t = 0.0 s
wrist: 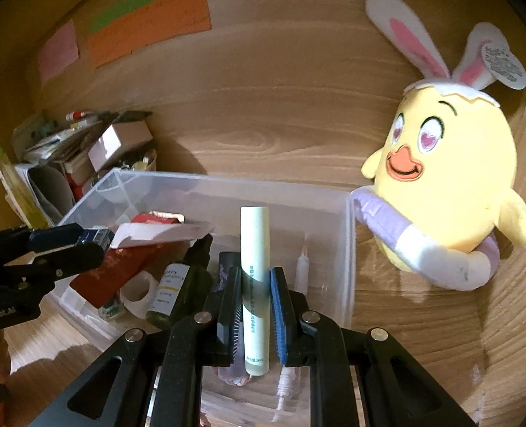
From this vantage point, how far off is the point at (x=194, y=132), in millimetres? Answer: 281 mm
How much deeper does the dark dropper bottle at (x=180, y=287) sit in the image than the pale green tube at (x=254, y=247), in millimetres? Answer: 28 mm
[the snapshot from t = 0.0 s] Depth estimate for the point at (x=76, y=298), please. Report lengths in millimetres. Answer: 162 mm
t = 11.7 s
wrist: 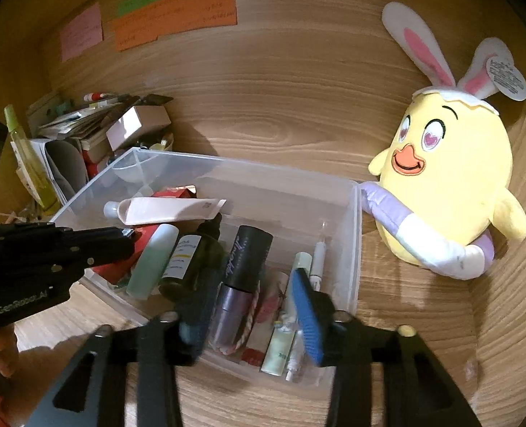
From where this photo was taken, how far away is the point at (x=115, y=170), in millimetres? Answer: 211 mm
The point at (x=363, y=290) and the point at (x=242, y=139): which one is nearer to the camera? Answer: the point at (x=363, y=290)
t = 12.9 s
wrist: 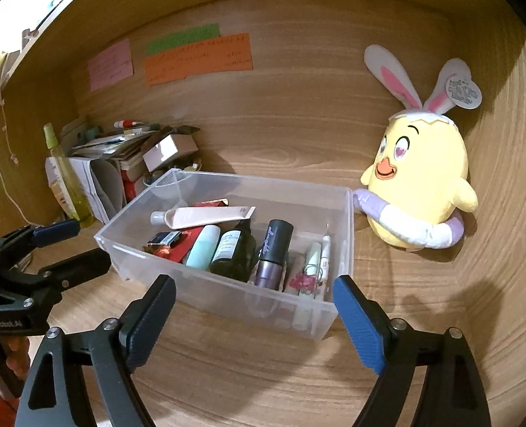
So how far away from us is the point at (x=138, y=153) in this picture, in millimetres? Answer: 337 mm
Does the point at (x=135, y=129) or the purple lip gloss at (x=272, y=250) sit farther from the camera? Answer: the point at (x=135, y=129)
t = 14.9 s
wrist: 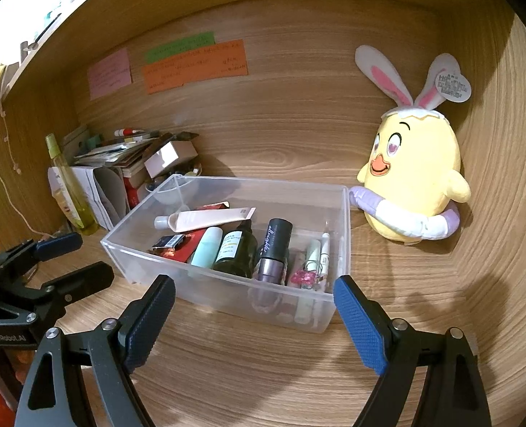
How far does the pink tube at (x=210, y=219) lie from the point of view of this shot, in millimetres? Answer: 275 mm
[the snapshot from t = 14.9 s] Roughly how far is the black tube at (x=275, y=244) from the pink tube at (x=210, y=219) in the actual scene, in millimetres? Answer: 97 mm
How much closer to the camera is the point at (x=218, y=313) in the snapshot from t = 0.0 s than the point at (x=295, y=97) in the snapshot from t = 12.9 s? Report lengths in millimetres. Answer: 227 mm
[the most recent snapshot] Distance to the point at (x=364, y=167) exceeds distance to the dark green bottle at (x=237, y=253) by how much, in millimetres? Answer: 118 mm
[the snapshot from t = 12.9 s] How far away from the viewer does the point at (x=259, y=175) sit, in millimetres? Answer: 401 mm
